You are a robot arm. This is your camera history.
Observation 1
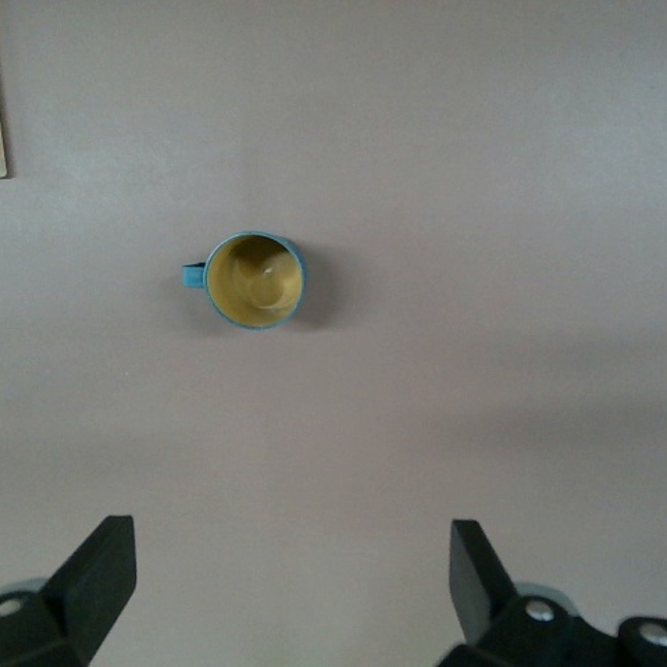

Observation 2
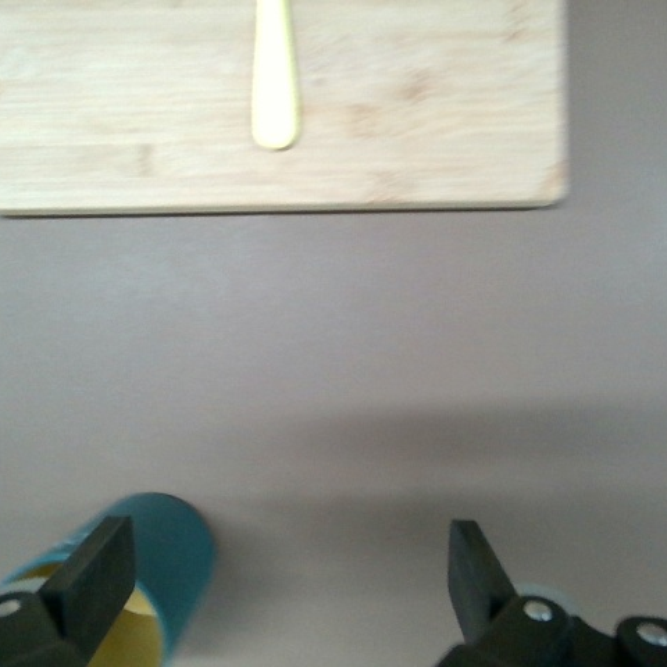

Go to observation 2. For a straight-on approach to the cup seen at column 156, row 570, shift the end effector 72 millimetres to the left and 62 millimetres down.
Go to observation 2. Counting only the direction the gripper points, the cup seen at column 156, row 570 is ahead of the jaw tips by 84 millimetres.
